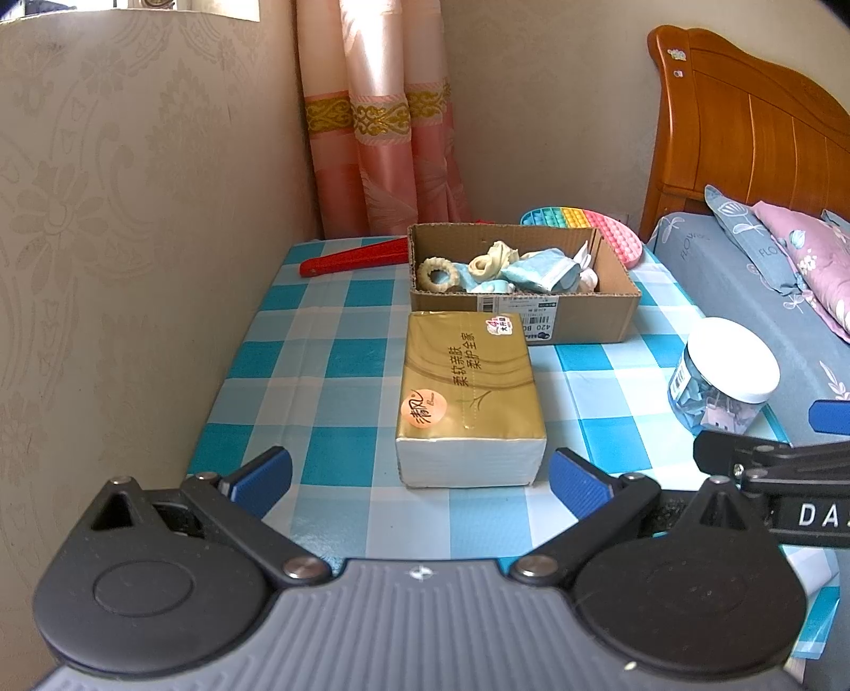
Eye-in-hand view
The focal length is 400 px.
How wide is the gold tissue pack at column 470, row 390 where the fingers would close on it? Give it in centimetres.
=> 9.1 cm
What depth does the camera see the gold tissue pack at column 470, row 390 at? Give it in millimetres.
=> 258 mm
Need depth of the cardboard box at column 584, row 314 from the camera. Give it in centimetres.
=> 34.9 cm
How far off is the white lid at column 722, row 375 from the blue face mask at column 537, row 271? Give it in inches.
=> 7.4 in
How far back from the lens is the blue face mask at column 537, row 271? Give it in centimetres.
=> 34.4 cm
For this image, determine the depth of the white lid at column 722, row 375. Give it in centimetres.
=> 24.4 cm
